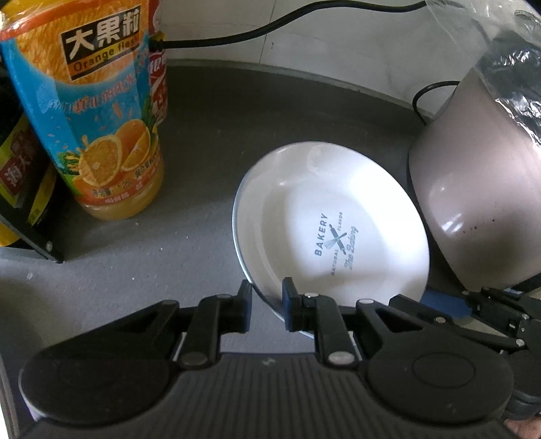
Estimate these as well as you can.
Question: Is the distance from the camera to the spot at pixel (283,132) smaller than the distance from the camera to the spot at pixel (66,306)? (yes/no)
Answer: No

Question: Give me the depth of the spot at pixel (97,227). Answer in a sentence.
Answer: The spot at pixel (97,227) appears at a camera distance of 176 millimeters.

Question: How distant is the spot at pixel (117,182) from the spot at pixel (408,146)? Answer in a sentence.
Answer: A string stretched from the spot at pixel (408,146) to the spot at pixel (117,182) would measure 343 millimeters.

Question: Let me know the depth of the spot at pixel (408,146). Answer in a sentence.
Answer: As far as I can tell, the spot at pixel (408,146) is 299 millimeters from the camera.

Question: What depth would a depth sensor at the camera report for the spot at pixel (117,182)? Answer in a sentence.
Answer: Looking through the camera, the spot at pixel (117,182) is about 141 millimeters away.

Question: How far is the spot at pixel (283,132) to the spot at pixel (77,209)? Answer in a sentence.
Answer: distance from the spot at pixel (283,132) to the spot at pixel (77,209) is roughly 227 millimeters

